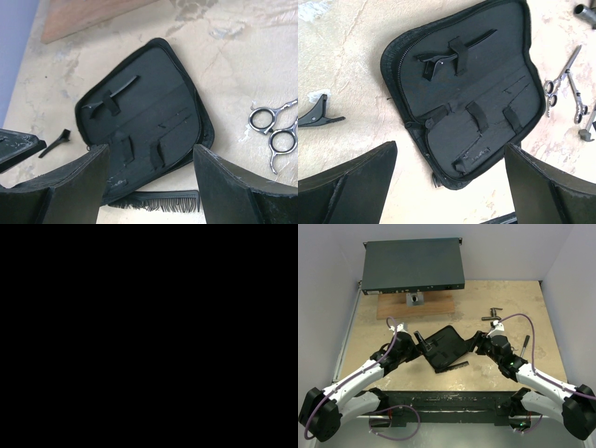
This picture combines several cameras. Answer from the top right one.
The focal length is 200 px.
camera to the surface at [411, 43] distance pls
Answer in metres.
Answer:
0.183 m, roughly.
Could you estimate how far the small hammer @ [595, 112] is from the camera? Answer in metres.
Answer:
Looks like 0.487 m.
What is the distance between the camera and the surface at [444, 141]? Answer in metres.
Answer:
The depth is 0.241 m.
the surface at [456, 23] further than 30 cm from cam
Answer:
No
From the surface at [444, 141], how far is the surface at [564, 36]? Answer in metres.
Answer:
Just about 0.310 m.
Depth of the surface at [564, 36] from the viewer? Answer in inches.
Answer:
Roughly 14.2 in from the viewpoint.
